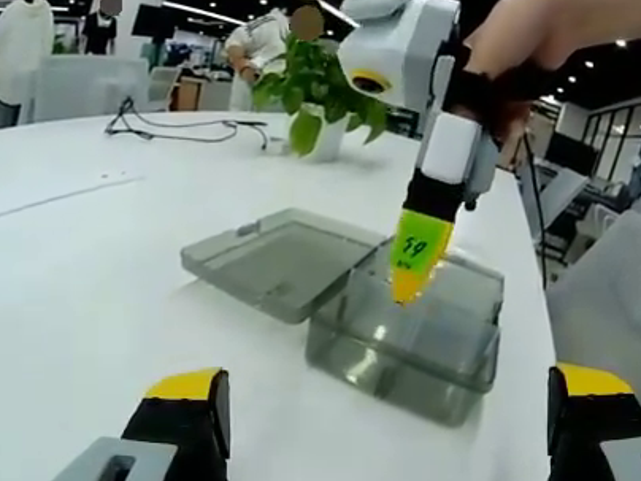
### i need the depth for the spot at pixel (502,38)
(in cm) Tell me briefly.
In camera coordinates, the spot at pixel (502,38) has a depth of 14.0 centimeters.

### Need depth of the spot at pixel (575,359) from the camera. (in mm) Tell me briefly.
The spot at pixel (575,359) lies at roughly 254 millimeters from the camera.

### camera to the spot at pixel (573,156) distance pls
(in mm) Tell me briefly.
The spot at pixel (573,156) lies at roughly 2827 millimeters from the camera.

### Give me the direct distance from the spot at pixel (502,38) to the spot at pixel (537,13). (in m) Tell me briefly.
The distance from the spot at pixel (502,38) to the spot at pixel (537,13) is 0.033 meters.

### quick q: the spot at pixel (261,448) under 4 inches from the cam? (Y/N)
N

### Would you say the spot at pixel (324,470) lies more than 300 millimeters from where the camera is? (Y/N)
N

